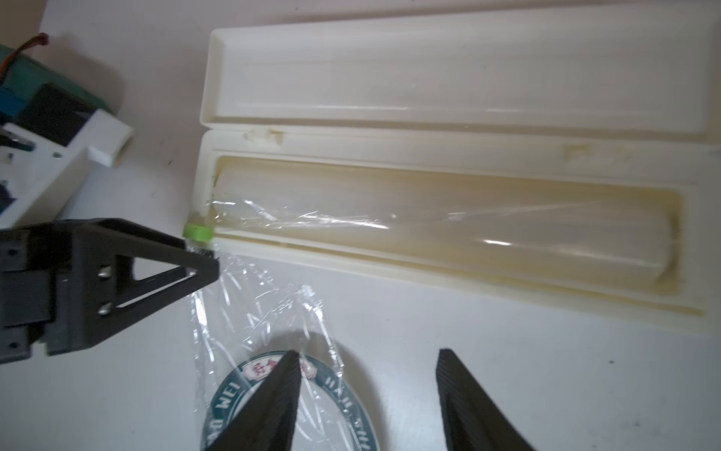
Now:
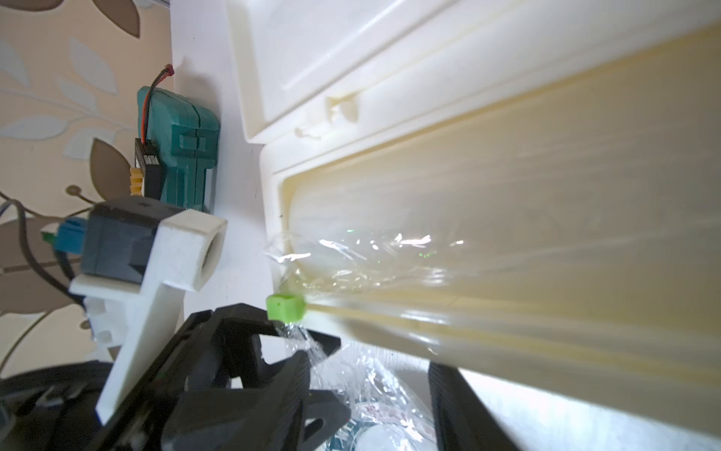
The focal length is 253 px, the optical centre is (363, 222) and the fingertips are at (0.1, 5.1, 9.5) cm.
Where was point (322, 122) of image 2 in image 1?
[262, 138]
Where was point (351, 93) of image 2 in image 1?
[281, 131]
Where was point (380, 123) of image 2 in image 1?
[297, 152]
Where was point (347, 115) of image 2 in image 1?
[277, 141]
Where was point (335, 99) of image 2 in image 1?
[273, 131]
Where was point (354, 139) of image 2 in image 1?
[279, 153]
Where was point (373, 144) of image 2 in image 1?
[291, 159]
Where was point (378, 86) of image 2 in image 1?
[300, 135]
